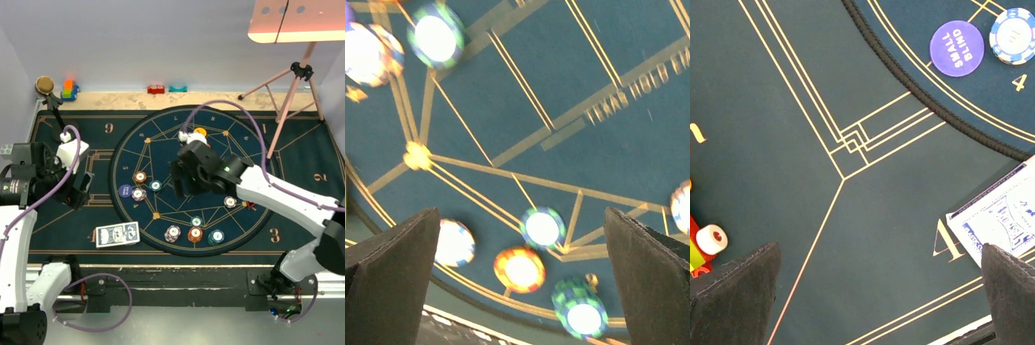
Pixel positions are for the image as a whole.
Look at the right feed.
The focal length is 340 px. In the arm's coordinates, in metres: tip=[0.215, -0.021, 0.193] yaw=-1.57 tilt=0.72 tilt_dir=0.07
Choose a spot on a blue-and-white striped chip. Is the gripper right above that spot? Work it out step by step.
Blue-and-white striped chip: pixel (1015, 35)
Spot straight below the gripper: (900, 195)
Gap right in the image ≈ 0.096 m
Gap up in the image ≈ 0.139 m
Image right, in the arm's axes = (cos(yaw), sin(yaw)) = (cos(-1.57), sin(-1.57)) = (0.001, -1.000)
Image up, in the arm's axes = (-sin(yaw), cos(yaw)) = (1.000, 0.001)
Move = gap right × image right + gap up × image up = 0.096 × (0.001, -1.000) + 0.139 × (1.000, 0.001) = (0.139, -0.096) m
Target = tip + move = (0.215, -0.021) + (0.139, -0.096) = (0.354, -0.117) m
Length of the move = √(0.139² + (-0.096)²) = 0.169 m
Lined up (within 0.02 m)? 0.169 ≥ 0.02, so no
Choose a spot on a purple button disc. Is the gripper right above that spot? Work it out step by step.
Purple button disc: pixel (956, 48)
Spot straight below the gripper: (900, 195)
Gap right in the image ≈ 0.049 m
Gap up in the image ≈ 0.132 m
Image right, in the arm's axes = (cos(yaw), sin(yaw)) = (cos(-1.57), sin(-1.57)) = (0.001, -1.000)
Image up, in the arm's axes = (-sin(yaw), cos(yaw)) = (1.000, 0.001)
Move = gap right × image right + gap up × image up = 0.049 × (0.001, -1.000) + 0.132 × (1.000, 0.001) = (0.132, -0.049) m
Target = tip + move = (0.215, -0.021) + (0.132, -0.049) = (0.347, -0.070) m
Length of the move = √(0.132² + (-0.049)²) = 0.141 m
Lined up (within 0.02 m)? 0.141 ≥ 0.02, so no
